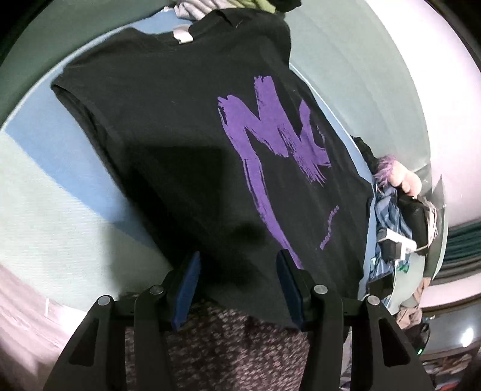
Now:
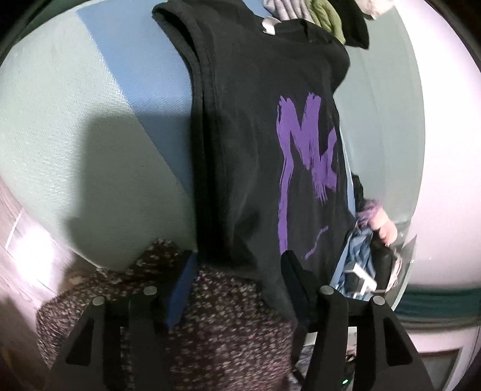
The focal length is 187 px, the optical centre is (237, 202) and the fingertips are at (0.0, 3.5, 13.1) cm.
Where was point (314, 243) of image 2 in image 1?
[327, 228]
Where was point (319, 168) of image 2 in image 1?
[303, 149]
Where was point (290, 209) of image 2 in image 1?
[278, 208]
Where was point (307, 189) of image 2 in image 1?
[296, 177]
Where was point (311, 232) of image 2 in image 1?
[318, 220]
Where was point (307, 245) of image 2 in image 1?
[317, 235]
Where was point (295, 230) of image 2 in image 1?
[294, 226]
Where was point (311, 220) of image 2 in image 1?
[314, 207]
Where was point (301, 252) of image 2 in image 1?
[312, 245]
